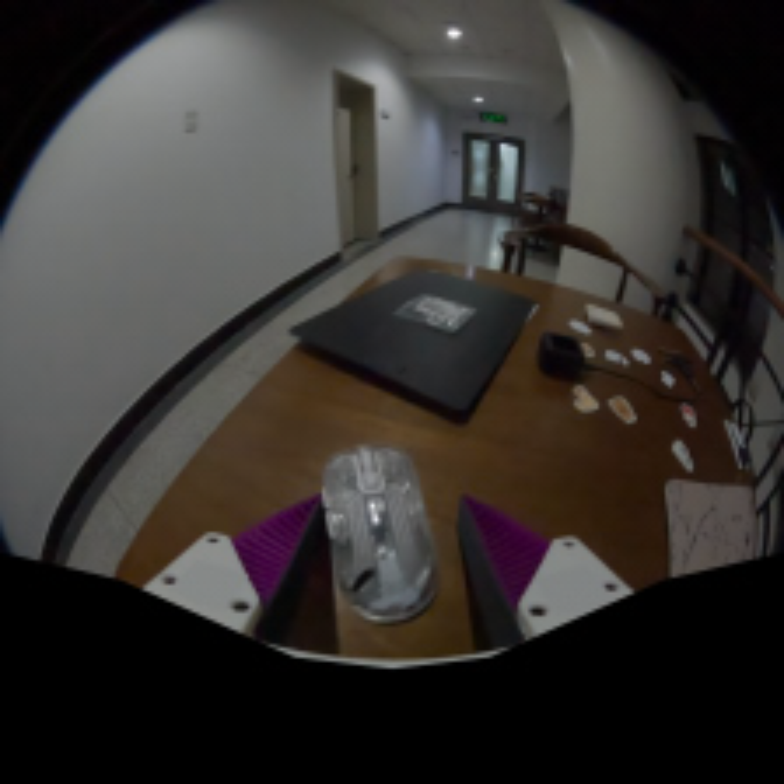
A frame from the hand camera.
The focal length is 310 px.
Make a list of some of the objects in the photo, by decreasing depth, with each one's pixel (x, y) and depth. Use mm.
1. glass double door: [495, 166], 4945 mm
2. wooden chair: [512, 243], 832 mm
3. small white box: [596, 316], 411 mm
4. black laptop: [439, 341], 346 mm
5. black charger: [561, 355], 302 mm
6. small sticker: [582, 400], 287 mm
7. small sticker: [621, 407], 275 mm

